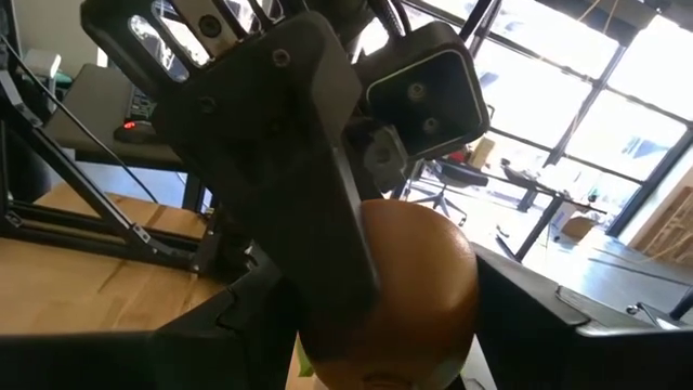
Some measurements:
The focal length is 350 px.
* **proximity winner the spot at (x=670, y=20) vs the spot at (x=628, y=191):** spot at (x=670, y=20)
* **proximity winner the spot at (x=646, y=287) vs the spot at (x=617, y=236):** spot at (x=646, y=287)
* **camera depth of the spot at (x=515, y=18) (meters):** 3.28
* **the spot at (x=579, y=79) observed depth (meters):** 3.54
